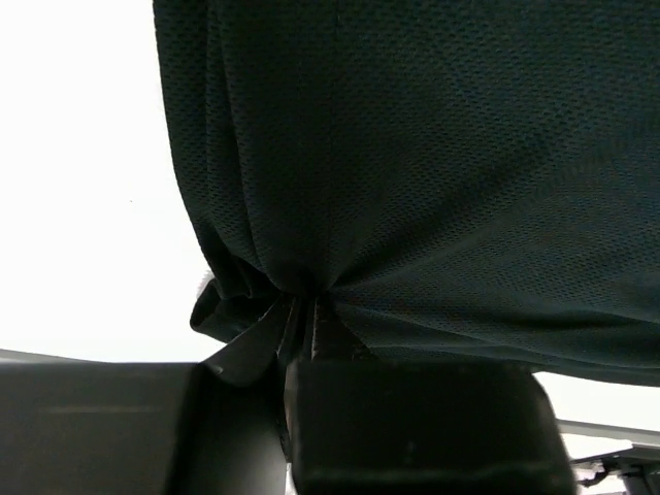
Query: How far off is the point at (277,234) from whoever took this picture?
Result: 11.0 cm
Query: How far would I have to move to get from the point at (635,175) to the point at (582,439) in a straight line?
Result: 35.7 cm
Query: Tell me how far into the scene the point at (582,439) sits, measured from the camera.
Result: 36.0 cm
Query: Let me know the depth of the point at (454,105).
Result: 8.4 cm
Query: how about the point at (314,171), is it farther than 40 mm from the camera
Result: yes
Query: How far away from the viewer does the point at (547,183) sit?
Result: 10.0 cm
